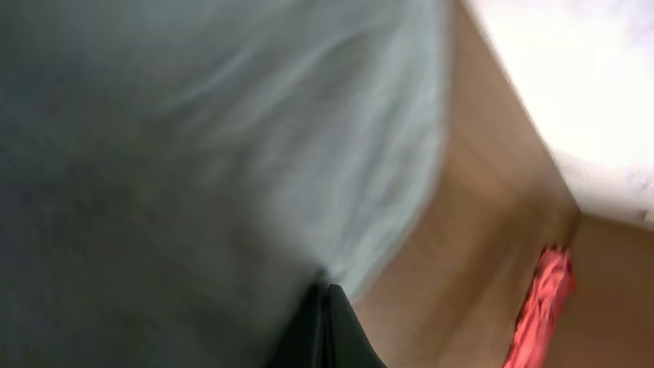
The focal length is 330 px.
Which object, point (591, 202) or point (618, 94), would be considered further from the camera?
point (591, 202)

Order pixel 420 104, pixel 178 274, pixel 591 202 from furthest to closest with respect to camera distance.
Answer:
pixel 591 202, pixel 420 104, pixel 178 274

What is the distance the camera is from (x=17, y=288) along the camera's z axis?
0.463ft

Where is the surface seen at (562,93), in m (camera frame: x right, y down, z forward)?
(0.293, -0.114, 0.412)

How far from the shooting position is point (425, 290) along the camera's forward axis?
39.2 centimetres

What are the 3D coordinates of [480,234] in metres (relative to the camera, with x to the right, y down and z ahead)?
(0.217, 0.071, 0.471)

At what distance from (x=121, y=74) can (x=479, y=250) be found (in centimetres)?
48.5

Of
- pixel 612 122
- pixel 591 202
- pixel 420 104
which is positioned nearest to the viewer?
pixel 420 104

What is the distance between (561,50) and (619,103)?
0.128 metres

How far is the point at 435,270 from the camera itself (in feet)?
1.305

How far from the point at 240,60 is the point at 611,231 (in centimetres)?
118.1

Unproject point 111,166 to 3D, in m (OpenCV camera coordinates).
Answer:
(-0.103, -0.009, 0.156)

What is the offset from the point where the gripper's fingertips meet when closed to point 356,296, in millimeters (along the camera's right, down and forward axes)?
(26, 67, 202)

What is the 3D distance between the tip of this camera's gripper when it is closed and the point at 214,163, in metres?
0.121

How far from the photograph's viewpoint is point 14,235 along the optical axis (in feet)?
0.451

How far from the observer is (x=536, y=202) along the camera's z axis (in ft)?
2.094

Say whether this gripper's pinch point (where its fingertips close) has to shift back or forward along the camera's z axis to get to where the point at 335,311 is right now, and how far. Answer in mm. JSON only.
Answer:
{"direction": "back", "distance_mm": 20}

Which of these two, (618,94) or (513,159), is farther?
(513,159)

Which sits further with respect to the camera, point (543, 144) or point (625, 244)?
point (625, 244)

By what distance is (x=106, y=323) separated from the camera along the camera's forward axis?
16.4cm

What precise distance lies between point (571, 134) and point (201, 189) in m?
0.568

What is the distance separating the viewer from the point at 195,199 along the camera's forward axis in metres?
0.184

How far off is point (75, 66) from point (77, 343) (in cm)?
12.8

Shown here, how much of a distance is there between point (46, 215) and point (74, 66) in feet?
0.213

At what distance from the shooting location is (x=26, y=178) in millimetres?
136

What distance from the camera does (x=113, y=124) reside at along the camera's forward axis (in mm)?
153

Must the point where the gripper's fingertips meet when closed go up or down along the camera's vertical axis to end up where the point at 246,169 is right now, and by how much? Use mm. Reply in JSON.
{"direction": "up", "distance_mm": 43}
